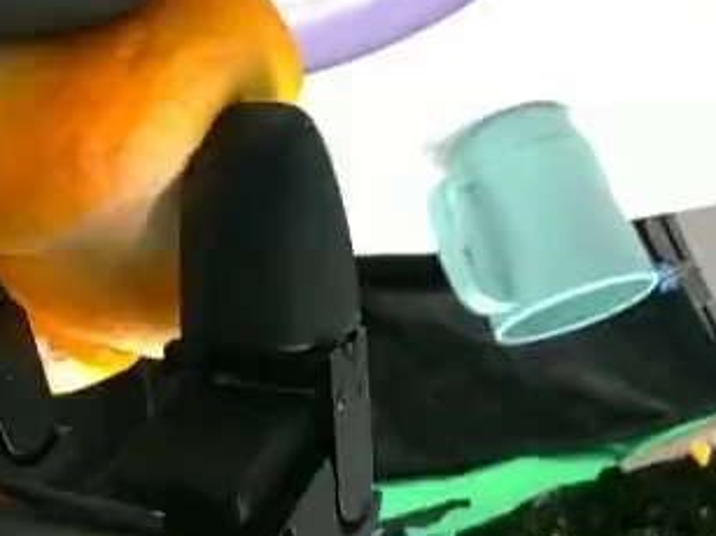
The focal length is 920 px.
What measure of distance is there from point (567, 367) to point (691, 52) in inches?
24.96

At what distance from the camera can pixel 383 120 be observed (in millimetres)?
417

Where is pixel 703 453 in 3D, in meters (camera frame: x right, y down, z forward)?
(0.906, 0.496, 2.517)

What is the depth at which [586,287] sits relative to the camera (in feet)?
1.34

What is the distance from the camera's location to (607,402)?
41.31 inches

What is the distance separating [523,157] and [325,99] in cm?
10.5

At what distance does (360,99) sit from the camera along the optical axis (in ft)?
1.29

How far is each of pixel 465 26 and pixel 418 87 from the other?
0.131ft

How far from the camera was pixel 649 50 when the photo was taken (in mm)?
437

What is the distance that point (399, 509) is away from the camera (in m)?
1.05

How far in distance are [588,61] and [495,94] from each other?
0.04 m

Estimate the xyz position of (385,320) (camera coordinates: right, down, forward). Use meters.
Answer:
(0.028, 0.057, 0.986)

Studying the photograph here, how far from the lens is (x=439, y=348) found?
39.28 inches

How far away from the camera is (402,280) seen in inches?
39.89

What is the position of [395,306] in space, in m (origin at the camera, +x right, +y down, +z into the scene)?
(0.038, 0.042, 0.998)

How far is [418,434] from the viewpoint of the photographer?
0.95m
